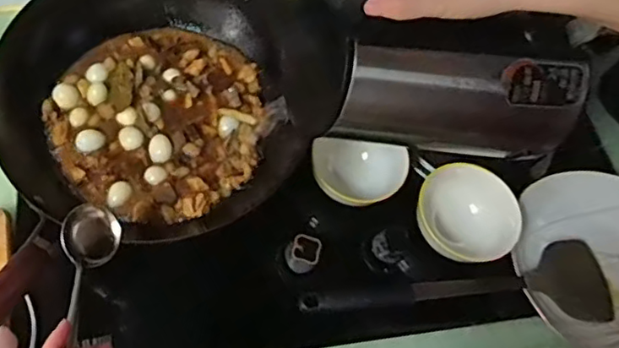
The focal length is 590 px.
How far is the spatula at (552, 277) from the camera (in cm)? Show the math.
Opposite edges: (299, 300), (614, 314)
Actual size ≈ 37.1 cm
Size in pixels = √((614 − 299)² + (314 − 300)²) = 315 px
Distance from the camera = focal length × actual size / size in pixels = 590 × 37.1 / 315 = 69.5 cm
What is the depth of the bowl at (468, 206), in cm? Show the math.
Opposite edges: (416, 213), (521, 213)
Actual size ≈ 12.5 cm
Size in pixels = 521 − 416 = 105 px
Distance from the camera = focal length × actual size / size in pixels = 590 × 12.5 / 105 = 70.2 cm
